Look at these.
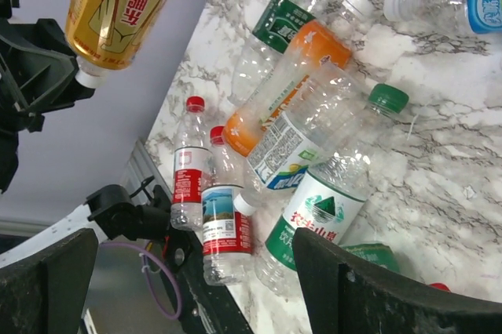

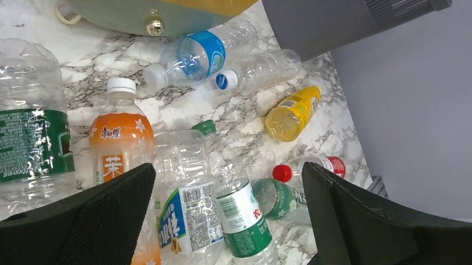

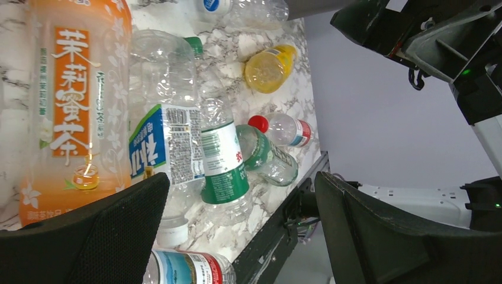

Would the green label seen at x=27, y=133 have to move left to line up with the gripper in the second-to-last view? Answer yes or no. No
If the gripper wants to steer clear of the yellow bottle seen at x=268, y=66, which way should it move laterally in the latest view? Left
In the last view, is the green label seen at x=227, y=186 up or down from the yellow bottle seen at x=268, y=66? Down
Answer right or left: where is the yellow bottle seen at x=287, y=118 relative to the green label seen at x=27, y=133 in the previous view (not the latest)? Right
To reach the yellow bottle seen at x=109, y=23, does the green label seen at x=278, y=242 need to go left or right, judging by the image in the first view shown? Left
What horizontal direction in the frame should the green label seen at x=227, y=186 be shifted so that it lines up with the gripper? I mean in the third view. Right
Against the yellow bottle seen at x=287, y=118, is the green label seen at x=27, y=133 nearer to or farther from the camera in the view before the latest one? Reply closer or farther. Closer
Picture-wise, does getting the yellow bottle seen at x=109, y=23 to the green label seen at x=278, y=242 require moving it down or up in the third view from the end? Down
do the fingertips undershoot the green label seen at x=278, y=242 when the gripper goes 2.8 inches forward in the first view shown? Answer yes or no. Yes
